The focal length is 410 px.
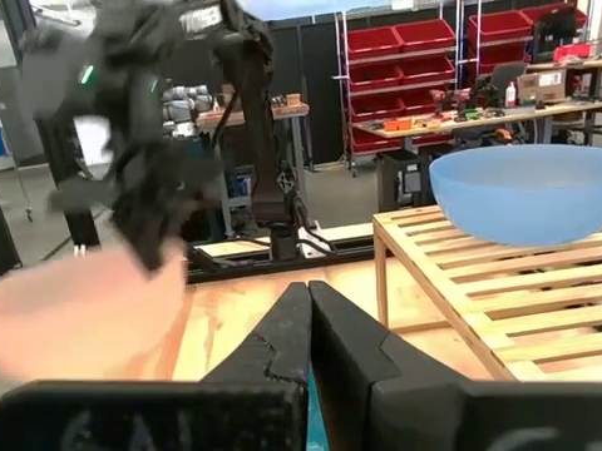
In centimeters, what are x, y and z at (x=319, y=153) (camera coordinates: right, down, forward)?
(19.8, -84.2, 477.6)

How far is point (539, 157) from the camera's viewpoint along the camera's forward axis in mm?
424

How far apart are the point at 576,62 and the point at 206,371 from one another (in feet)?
13.050

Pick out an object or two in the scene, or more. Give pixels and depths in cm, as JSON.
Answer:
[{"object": "table", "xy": [226, 322], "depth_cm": 61.7}]

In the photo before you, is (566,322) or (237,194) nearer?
(566,322)

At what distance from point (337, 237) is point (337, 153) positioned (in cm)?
403.7

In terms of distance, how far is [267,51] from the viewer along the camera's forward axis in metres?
0.611

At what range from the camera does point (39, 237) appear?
362.0 centimetres

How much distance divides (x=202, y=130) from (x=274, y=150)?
2226 mm

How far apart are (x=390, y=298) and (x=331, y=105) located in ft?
13.816

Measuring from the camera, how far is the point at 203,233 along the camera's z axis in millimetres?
2983

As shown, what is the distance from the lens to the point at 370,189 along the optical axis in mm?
4030

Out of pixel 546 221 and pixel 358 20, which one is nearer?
pixel 546 221

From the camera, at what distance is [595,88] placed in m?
3.324

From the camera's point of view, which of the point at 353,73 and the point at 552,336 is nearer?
the point at 552,336

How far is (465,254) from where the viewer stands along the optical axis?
386 millimetres

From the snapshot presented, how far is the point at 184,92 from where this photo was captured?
2.767m

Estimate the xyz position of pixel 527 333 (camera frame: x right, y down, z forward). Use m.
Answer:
(0.147, 0.071, 0.277)
